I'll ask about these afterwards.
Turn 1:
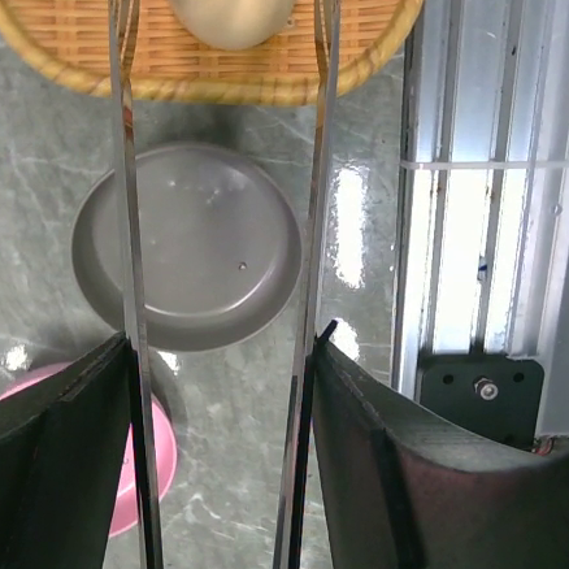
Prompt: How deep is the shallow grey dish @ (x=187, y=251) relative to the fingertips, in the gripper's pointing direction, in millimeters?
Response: 107

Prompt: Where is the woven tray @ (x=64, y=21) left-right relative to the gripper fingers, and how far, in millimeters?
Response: 77 to the left

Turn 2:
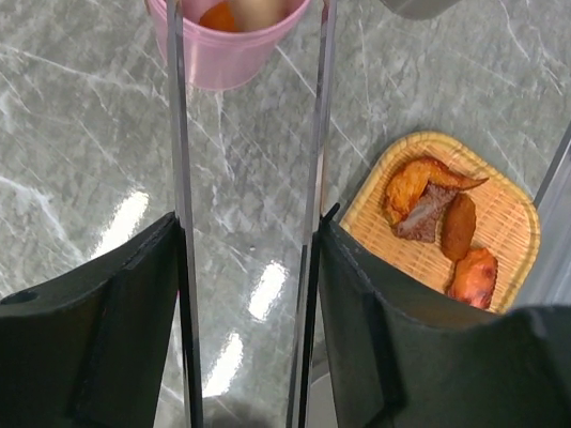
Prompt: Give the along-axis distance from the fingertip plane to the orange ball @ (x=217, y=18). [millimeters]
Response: 243

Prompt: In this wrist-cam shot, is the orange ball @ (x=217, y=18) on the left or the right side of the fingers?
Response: left

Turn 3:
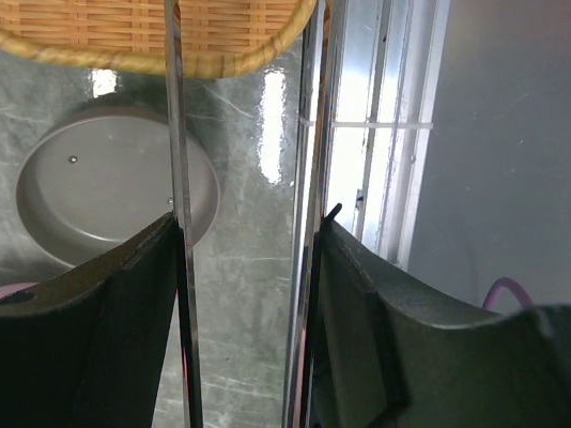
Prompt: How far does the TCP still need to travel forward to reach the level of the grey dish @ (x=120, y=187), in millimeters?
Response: 79

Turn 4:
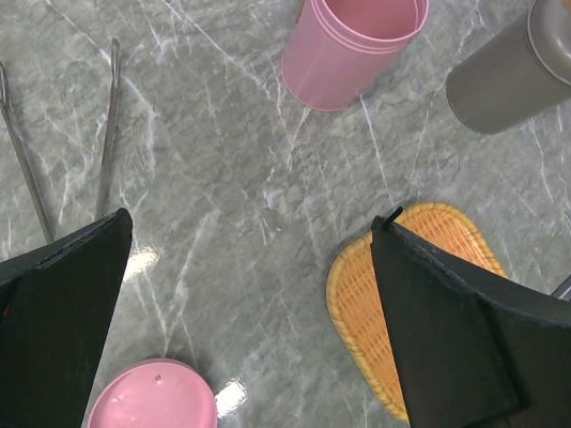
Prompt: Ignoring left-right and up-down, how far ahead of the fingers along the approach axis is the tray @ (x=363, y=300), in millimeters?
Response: 99

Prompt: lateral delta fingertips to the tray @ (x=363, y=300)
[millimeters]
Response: 107 to the right

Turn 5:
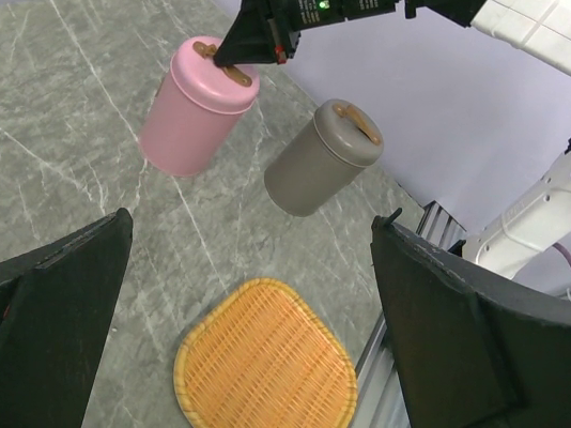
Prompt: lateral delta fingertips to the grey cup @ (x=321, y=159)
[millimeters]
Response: 75 to the right

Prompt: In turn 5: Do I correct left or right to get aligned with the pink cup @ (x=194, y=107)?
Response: left

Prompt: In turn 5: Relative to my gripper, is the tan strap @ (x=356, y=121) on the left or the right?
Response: right

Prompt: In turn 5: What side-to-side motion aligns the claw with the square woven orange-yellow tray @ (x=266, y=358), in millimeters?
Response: 5 to the right

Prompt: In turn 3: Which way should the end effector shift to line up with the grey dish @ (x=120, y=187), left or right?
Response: left

